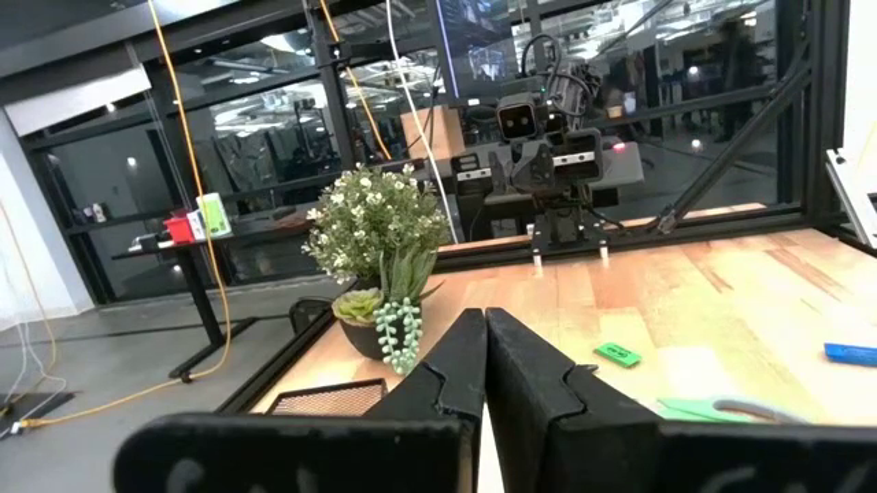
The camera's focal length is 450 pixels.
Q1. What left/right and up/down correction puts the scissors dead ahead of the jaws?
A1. 19.4cm right / 17.3cm down

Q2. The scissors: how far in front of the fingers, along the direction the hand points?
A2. 18.0cm

